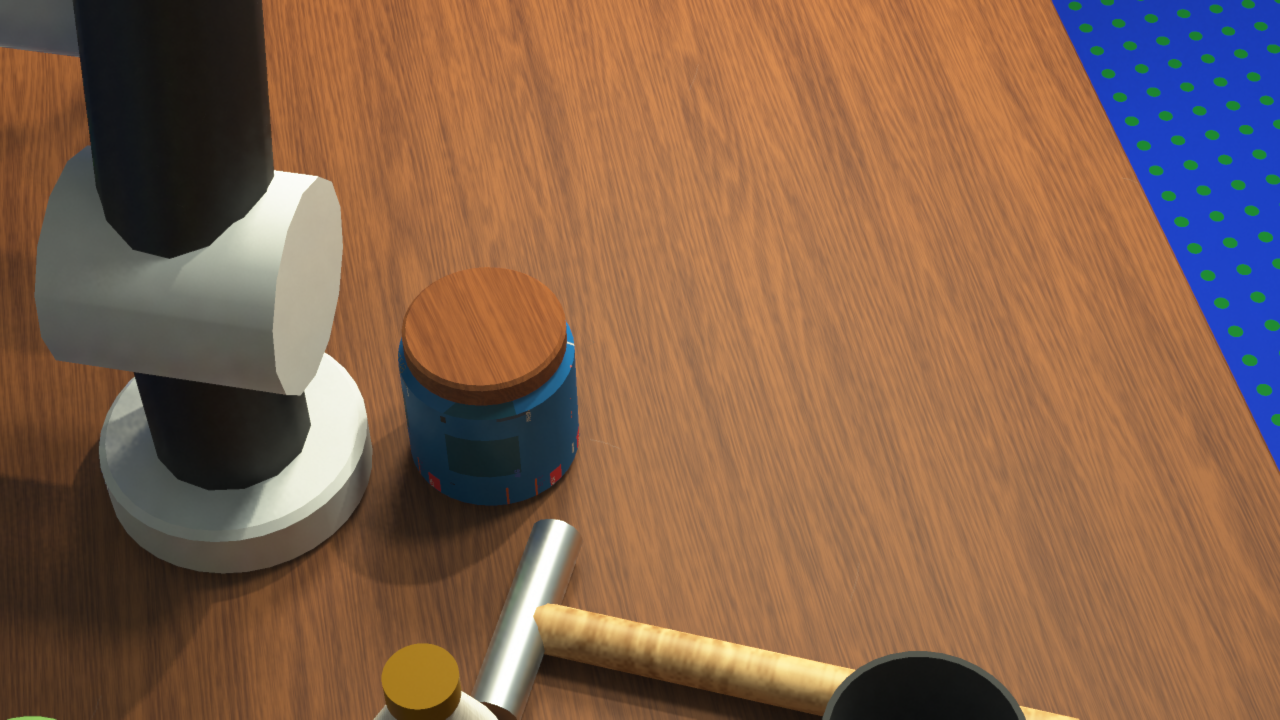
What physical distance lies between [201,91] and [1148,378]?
0.54m

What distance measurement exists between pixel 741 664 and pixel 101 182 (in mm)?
372

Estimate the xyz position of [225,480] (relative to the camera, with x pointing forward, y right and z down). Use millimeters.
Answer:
(1133, -207, 60)

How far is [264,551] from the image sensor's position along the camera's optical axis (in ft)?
3.73

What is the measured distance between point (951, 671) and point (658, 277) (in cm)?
36.4

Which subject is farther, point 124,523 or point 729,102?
point 729,102

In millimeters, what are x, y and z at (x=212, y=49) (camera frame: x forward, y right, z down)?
(969, -183, -133)

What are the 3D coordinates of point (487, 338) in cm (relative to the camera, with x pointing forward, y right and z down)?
(112.1, -7.5, -1.1)

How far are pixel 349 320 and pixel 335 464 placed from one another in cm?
13.3

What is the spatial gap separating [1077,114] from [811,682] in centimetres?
45.0

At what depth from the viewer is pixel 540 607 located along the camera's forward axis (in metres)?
1.10

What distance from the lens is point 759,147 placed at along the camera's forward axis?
134.2 cm

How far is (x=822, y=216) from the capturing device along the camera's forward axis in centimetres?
130.5

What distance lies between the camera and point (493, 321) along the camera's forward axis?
1.13 m

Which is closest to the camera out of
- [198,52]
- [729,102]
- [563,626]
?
[198,52]

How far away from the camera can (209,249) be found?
40.17 inches

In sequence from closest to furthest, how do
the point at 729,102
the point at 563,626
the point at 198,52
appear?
the point at 198,52
the point at 563,626
the point at 729,102

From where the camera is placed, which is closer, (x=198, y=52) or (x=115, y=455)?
(x=198, y=52)

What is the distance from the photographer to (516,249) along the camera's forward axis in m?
1.29

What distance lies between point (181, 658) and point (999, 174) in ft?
1.79

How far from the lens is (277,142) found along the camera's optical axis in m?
1.35

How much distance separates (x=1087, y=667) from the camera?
1106mm
